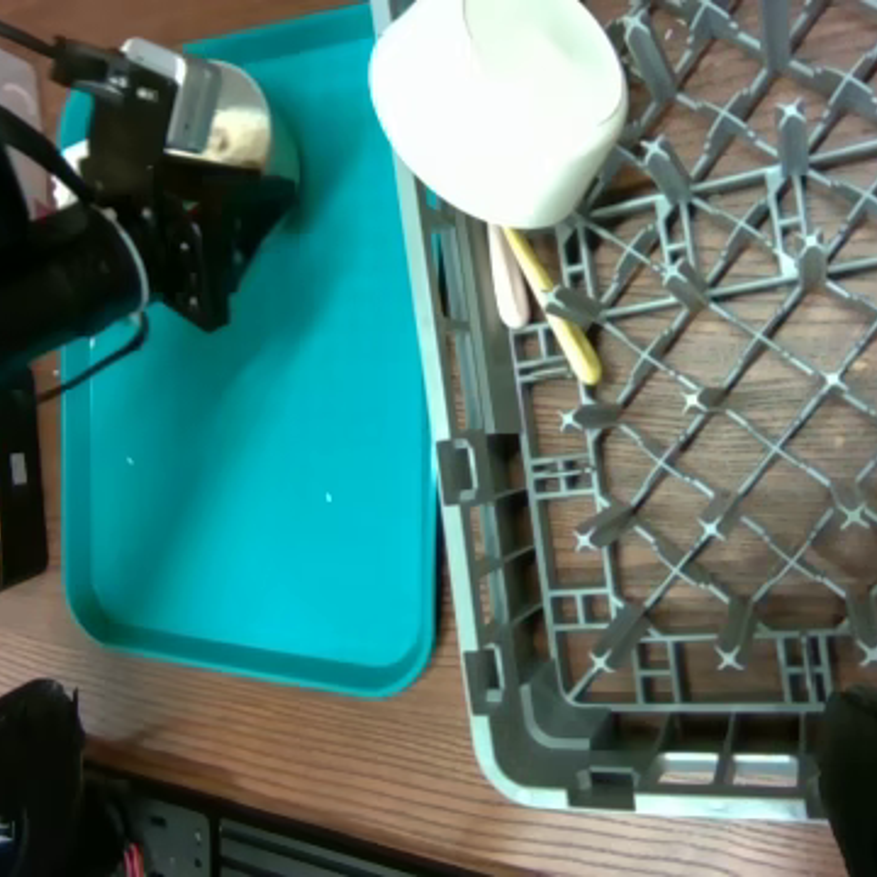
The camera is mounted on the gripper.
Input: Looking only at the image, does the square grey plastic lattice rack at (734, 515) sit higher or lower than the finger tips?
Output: higher
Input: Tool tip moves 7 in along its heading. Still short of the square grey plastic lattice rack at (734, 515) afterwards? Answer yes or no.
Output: yes
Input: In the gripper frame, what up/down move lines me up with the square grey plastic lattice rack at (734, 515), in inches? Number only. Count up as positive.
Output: -5.0
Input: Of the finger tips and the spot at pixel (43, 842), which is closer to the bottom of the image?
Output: the spot at pixel (43, 842)
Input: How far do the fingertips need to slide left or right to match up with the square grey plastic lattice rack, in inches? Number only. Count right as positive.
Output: +5.5
